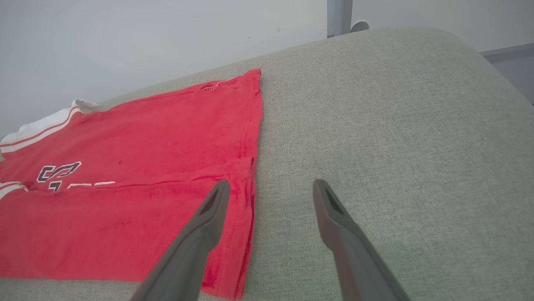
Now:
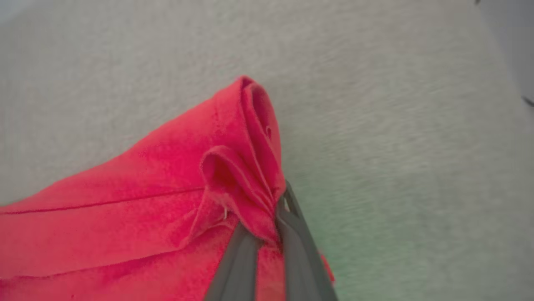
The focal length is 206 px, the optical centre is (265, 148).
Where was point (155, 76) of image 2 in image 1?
[290, 132]
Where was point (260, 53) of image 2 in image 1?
[390, 127]
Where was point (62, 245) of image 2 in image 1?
hidden
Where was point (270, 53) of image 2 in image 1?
[400, 129]
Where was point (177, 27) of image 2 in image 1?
[310, 98]
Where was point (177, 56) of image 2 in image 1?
[310, 119]
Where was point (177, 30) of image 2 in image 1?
[310, 101]
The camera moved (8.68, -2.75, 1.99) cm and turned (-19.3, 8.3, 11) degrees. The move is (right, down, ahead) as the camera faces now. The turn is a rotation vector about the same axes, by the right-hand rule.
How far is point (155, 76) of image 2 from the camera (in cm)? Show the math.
Match in image 1: (290, 132)
Lens distortion: small
Without the rotation = (290, 132) rotated by (19.3, -8.3, -11) degrees = (250, 56)
Parallax in x = 250 - 155 = 95 px
Pixels from centre = 250 - 265 = -15 px
Depth = (focal length × move right - pixels from centre × move ahead) / parallax = (206 × 8.68 - (-15) × 1.99) / 95 = (1788.08 - (-29.85)) / 95 = 1817.93 / 95 = 19.1 cm
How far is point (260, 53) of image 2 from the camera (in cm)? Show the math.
Match in image 1: (390, 127)
Lens distortion: small
Without the rotation = (390, 127) rotated by (19.3, -8.3, -11) degrees = (350, 34)
Parallax in x = 350 - 260 = 90 px
Pixels from centre = 350 - 265 = 85 px
Depth = (focal length × move right - pixels from centre × move ahead) / parallax = (206 × 8.68 - 85 × 1.99) / 90 = (1788.08 - 169.15) / 90 = 1618.93 / 90 = 18.0 cm
